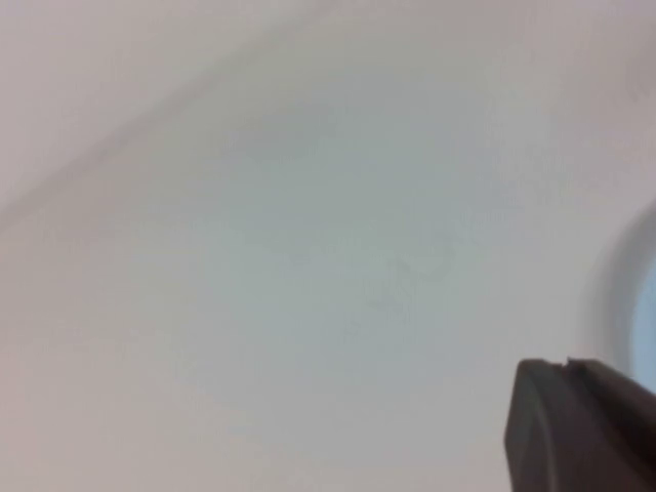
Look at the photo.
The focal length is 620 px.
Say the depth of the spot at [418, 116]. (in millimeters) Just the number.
393
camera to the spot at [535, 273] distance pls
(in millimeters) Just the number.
360
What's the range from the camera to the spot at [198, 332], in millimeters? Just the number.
386
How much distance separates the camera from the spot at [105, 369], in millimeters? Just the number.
392
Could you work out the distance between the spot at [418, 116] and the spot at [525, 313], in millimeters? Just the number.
137
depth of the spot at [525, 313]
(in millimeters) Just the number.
356
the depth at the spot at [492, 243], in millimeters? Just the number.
368
